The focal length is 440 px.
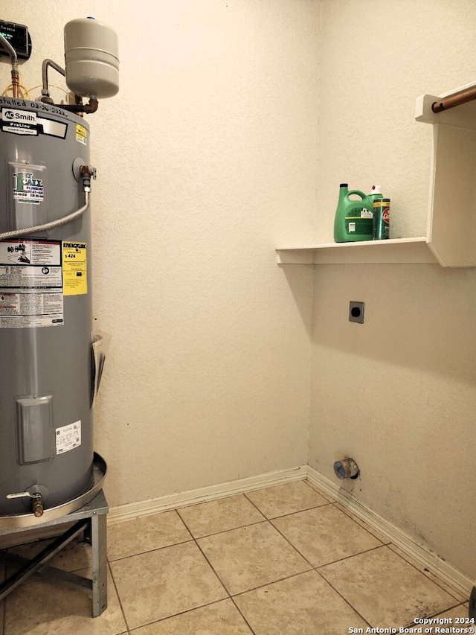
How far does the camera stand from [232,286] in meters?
2.12

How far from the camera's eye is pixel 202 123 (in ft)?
6.44

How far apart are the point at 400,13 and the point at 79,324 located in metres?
1.69

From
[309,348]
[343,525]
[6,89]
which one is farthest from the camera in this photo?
[309,348]

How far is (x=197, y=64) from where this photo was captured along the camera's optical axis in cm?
192

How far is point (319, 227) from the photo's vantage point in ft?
7.43

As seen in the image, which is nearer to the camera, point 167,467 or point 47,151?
point 47,151

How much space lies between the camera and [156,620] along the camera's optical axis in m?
1.43

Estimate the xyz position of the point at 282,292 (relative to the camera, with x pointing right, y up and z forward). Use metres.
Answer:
(0.23, 0.13, 2.25)

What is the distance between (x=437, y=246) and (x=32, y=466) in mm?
1420

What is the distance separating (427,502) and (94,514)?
1223 mm

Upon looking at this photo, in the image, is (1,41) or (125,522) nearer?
(1,41)

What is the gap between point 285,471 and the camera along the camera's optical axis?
7.73 ft

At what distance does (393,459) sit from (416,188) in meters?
1.10

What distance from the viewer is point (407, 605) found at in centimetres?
148

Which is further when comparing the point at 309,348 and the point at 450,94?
the point at 309,348

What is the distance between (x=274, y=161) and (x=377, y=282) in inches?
30.7

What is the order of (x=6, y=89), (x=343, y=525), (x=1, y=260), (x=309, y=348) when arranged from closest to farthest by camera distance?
(x=1, y=260) → (x=6, y=89) → (x=343, y=525) → (x=309, y=348)

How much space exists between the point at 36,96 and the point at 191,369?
4.19 feet

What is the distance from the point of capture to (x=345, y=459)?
2.10 meters

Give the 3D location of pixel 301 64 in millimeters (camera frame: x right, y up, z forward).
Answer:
(312, 1239, 2156)

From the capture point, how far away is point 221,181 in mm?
2031

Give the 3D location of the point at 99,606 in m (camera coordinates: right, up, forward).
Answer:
(-0.45, -0.94, 1.44)
